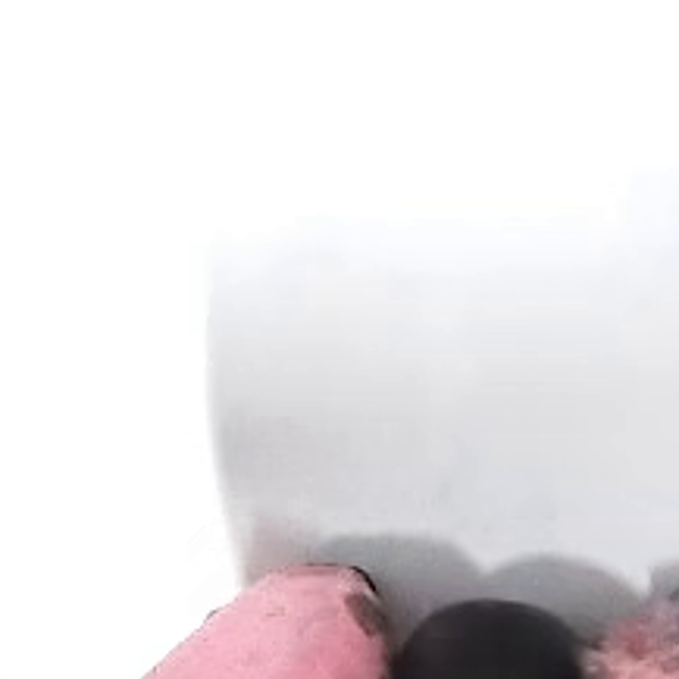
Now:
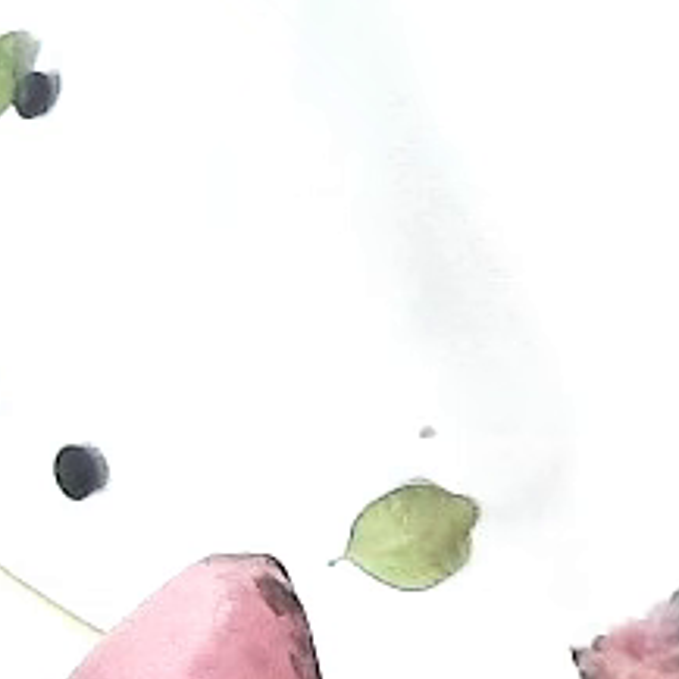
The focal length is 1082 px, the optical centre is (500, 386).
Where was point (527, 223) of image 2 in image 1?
out of view
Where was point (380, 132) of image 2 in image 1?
out of view
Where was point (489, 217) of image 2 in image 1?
out of view
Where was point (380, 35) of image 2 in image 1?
out of view
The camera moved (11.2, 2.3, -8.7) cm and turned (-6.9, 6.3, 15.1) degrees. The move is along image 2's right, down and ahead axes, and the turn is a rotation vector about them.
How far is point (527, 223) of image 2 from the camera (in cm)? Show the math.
Match in image 1: out of view, so can't triangulate
Depth by eye: about 15.8 cm
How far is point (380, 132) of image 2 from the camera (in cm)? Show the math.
Match in image 1: out of view, so can't triangulate
Depth by eye: about 15.7 cm
